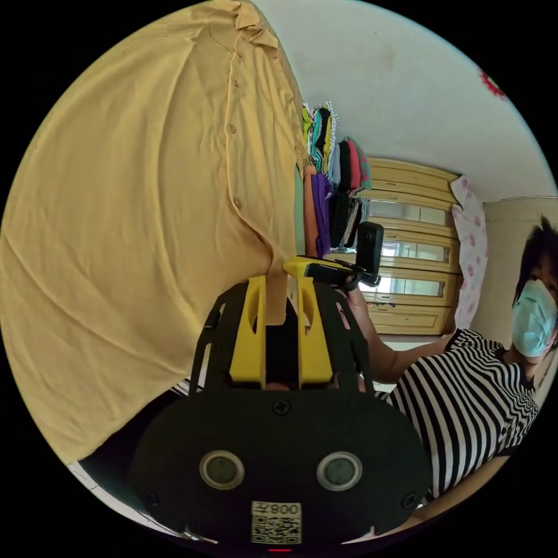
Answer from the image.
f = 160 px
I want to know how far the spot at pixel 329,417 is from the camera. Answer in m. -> Somewhere near 0.04 metres.
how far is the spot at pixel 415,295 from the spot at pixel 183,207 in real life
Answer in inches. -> I get 74 inches.
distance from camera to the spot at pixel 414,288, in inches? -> Approximately 52 inches.
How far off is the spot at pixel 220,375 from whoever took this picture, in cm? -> About 6 centimetres from the camera.
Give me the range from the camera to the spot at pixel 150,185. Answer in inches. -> Depth: 3 inches.
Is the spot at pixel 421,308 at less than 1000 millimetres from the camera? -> No.
